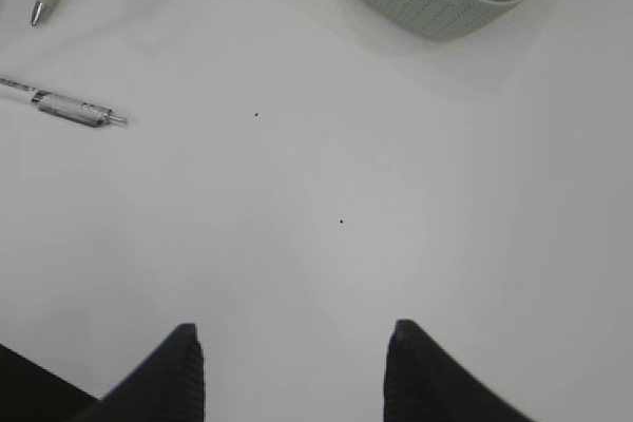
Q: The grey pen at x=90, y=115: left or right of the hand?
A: left
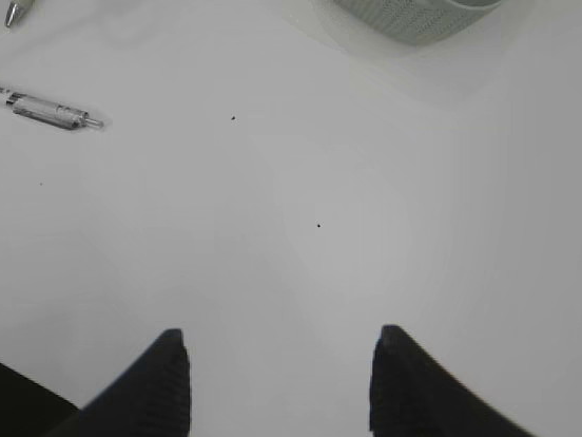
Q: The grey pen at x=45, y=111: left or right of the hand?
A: left
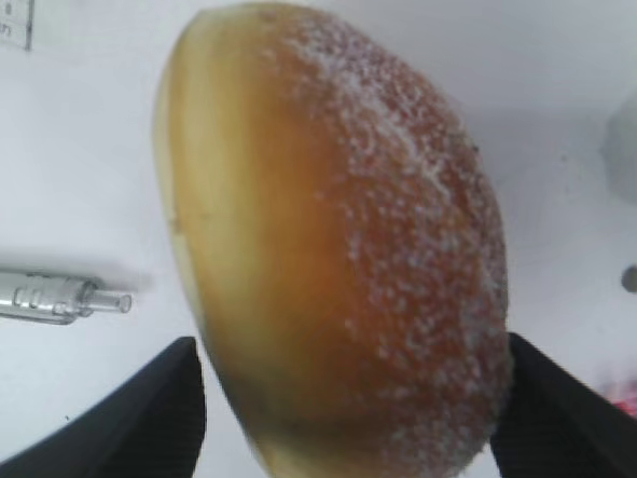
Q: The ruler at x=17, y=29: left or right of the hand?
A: left
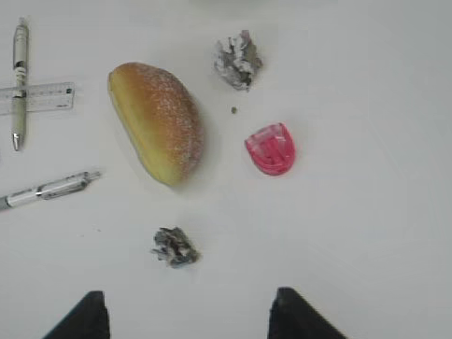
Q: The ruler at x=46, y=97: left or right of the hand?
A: left
